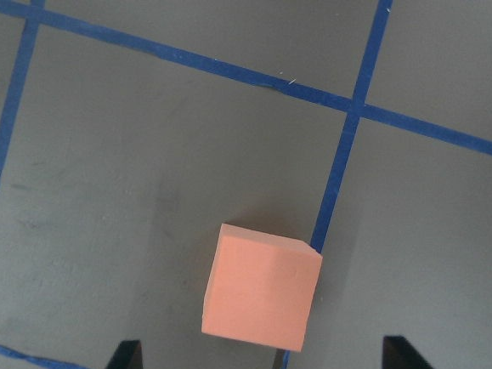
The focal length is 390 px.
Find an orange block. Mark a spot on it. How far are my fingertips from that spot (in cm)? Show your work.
Where the fingertips would meet: pixel (259, 347), depth ≈ 16.0 cm
Orange block: pixel (265, 274), depth ≈ 23.2 cm
Ahead = object depth − fingertip depth = 23.2 − 16.0 = 7.2 cm
Right of the fingertips ≈ 0.9 cm
Down from the fingertips ≈ -1.7 cm
Distance = √(ahead² + right² + down²) = √(7.2² + 0.9² + (-1.7)²) = 7.5 cm
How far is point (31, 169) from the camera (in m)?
0.280
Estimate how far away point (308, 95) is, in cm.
28.2
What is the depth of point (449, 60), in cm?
28.4
